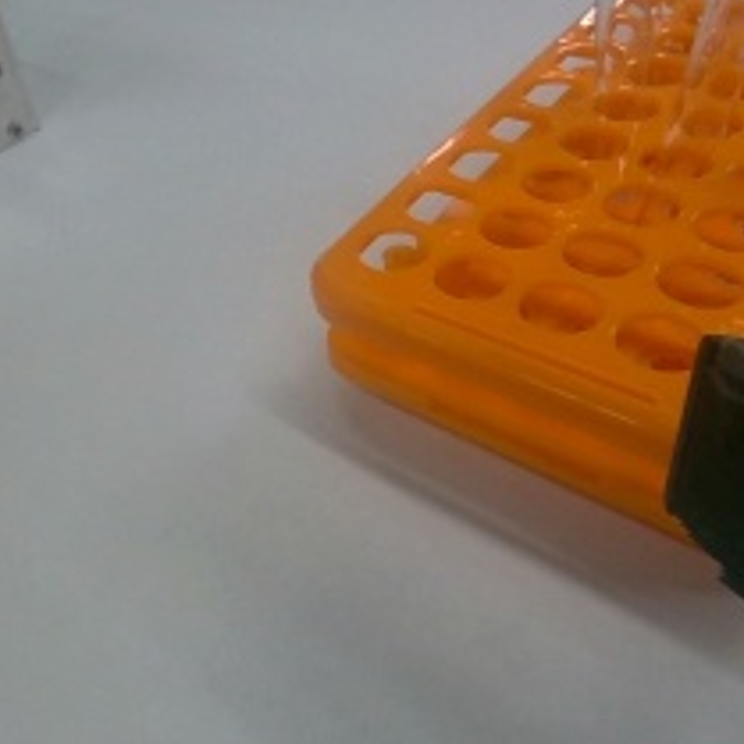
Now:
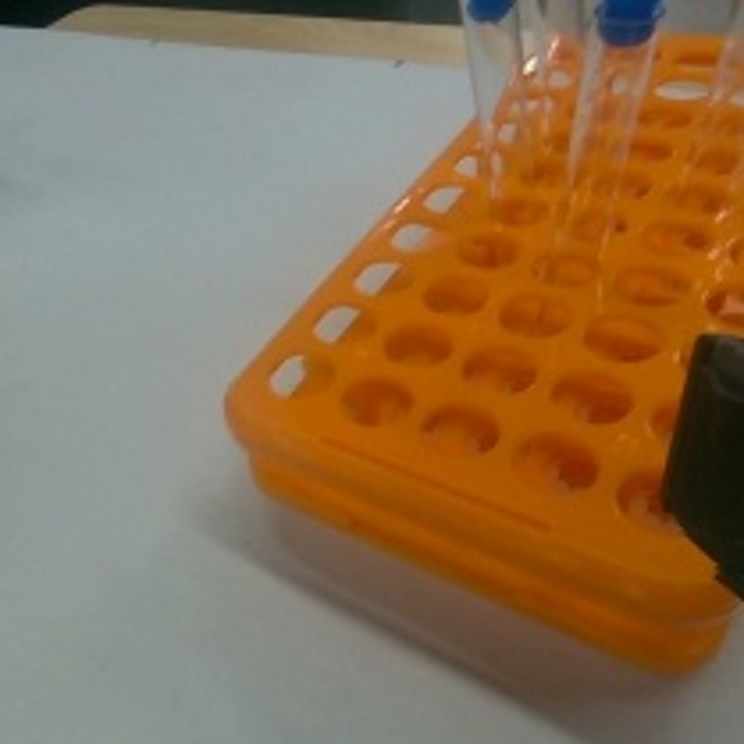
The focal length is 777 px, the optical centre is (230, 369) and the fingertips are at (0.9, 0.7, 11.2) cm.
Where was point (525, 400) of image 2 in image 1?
[629, 283]
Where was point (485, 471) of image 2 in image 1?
[587, 347]
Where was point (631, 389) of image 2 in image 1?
out of view
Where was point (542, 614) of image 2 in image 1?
[628, 500]
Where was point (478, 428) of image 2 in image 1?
[580, 307]
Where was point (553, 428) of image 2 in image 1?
[660, 311]
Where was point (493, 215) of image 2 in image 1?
[600, 110]
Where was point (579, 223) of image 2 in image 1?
[694, 121]
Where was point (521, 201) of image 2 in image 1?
[631, 97]
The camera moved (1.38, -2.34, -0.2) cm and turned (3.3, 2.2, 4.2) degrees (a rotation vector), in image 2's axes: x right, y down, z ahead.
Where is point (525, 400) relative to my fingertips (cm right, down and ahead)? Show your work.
Same point in image 1: (629, 283)
Lens distortion: small
Corrected for the turn = (629, 283) rotated by (-3.3, -2.2, -4.2) degrees = (584, 302)
Parallax in y = 302 - 400 = -98 px
Pixels from centre = 302 - 369 = -67 px
Depth = (focal length * move down - pixels from centre * move ahead) / parallax = (777 * (-2.34) - (-67) * (-0.2)) / (-98) = (-1818.18 - 13.4) / (-98) = -1831.58 / (-98) = 18.7 cm
Right of the camera = (x - centre x) * depth / focal length = (525 - 230) * 18.7 / 777 = 7.1 cm
Down from the camera = (y - centre y) * depth / focal length = (400 - 369) * 18.7 / 777 = 0.7 cm
Offset = (right, down, depth) - fingertips = (7.1, 0.7, 18.7) - (0.9, 0.7, 11.2) = (6.2, 0.0, 7.5) cm
Would the fingertips close on that exact spot? no
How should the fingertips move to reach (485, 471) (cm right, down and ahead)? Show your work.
Same point in image 1: (587, 347)
Lens distortion: small
Corrected for the turn = (587, 347) rotated by (-3.3, -2.2, -4.2) degrees = (550, 367)
Parallax in y = 367 - 471 = -104 px
Pixels from centre = 367 - 369 = -2 px
Depth = (focal length * move down - pixels from centre * move ahead) / parallax = (777 * (-2.34) - (-2) * (-0.2)) / (-104) = (-1818.18 - 0.4) / (-104) = -1818.58 / (-104) = 17.5 cm
Right of the camera = (x - centre x) * depth / focal length = (485 - 230) * 17.5 / 777 = 5.7 cm
Down from the camera = (y - centre y) * depth / focal length = (471 - 369) * 17.5 / 777 = 2.3 cm
Offset = (right, down, depth) - fingertips = (5.7, 2.3, 17.5) - (0.9, 0.7, 11.2) = (4.8, 1.6, 6.3) cm
Would the fingertips close on that exact spot? no
